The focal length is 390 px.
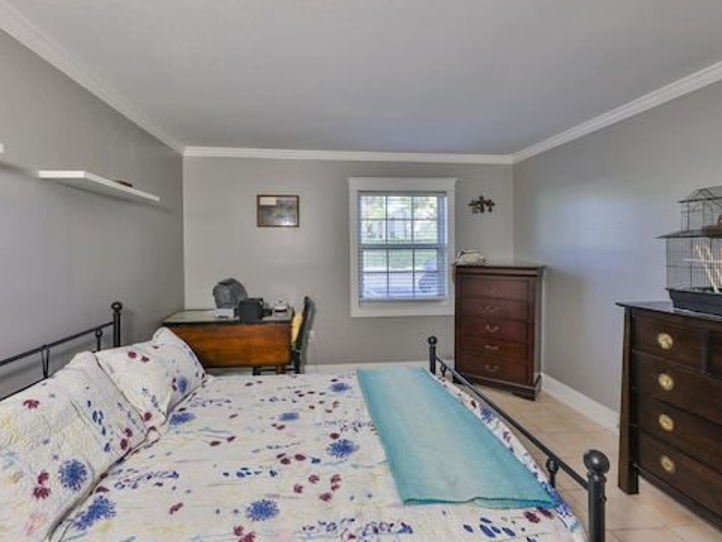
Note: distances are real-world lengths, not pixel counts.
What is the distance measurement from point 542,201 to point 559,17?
2.46 meters

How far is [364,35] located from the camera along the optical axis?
181cm

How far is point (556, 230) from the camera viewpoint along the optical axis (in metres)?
3.77

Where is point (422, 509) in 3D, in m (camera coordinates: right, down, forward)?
(0.19, 0.75, 1.28)

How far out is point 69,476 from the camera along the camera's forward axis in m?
1.25

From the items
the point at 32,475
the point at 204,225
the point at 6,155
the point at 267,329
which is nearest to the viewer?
the point at 32,475

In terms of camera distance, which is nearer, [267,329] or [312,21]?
[312,21]

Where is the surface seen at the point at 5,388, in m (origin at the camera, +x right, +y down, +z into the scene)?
(-1.54, 0.50, 1.65)

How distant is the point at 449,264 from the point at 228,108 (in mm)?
2761

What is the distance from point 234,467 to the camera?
4.94 feet

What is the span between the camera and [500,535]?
119 centimetres

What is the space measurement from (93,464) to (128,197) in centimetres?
174

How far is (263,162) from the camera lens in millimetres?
3977

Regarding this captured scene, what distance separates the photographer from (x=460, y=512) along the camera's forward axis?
1.27 meters

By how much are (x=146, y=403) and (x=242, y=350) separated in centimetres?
143

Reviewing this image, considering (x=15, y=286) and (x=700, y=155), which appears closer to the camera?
(x=15, y=286)

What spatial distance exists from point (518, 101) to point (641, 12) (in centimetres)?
105

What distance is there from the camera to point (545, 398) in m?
3.77

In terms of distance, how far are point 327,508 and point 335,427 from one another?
562 millimetres

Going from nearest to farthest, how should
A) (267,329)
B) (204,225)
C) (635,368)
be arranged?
(635,368) → (267,329) → (204,225)

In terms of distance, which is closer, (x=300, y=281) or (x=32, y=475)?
(x=32, y=475)

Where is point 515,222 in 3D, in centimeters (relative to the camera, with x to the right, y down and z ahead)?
(173, -55, 444)

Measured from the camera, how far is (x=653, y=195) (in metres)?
2.73
